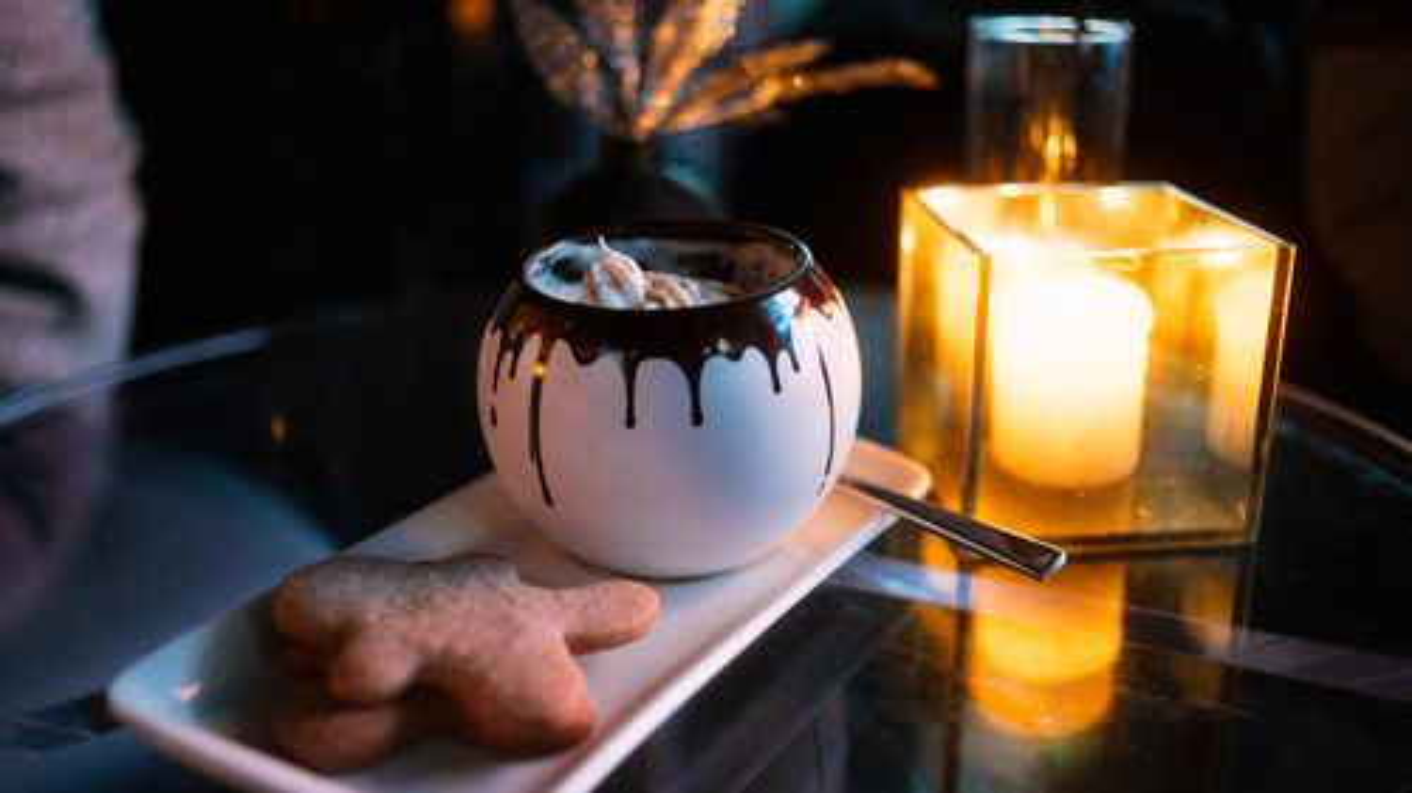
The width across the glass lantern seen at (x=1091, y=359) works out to 10.2cm.
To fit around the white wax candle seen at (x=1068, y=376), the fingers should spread 5.7cm.
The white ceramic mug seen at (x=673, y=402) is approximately 9.0cm in width.
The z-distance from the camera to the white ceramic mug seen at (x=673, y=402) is 44.0cm.
